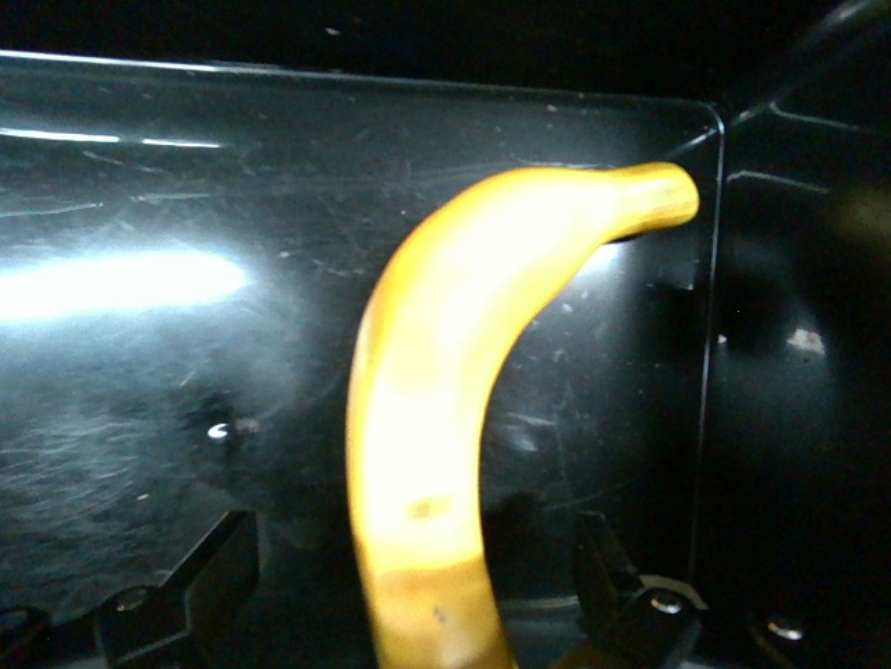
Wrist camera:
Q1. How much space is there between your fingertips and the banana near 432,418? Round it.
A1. Something like 6 centimetres.

